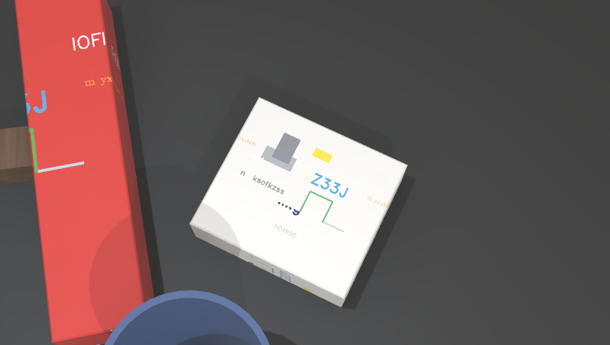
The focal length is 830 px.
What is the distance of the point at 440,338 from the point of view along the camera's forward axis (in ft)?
1.387

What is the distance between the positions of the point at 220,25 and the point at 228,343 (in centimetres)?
18.5

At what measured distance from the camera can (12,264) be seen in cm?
43.4

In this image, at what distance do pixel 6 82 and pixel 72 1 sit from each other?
65 millimetres

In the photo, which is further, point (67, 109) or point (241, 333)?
point (67, 109)

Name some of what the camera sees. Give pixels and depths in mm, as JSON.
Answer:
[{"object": "block", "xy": [15, 155], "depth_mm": 429}]

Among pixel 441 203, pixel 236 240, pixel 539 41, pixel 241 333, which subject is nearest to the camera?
pixel 241 333

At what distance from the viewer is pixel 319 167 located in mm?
420

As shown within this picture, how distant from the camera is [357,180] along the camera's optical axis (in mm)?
418

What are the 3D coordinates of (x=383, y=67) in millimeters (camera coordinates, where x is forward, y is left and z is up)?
(469, -44, 60)

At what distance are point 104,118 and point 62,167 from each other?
0.106 ft

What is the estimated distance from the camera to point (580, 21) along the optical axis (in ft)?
1.570

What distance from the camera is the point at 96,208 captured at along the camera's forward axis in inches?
15.96

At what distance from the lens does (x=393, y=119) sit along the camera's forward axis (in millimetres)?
459

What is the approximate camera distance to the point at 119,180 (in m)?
0.410

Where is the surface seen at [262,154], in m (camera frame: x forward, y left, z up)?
(0.422, 0.022, 0.009)

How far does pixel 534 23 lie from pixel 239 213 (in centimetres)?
20.6

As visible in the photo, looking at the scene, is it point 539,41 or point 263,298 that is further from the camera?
point 539,41
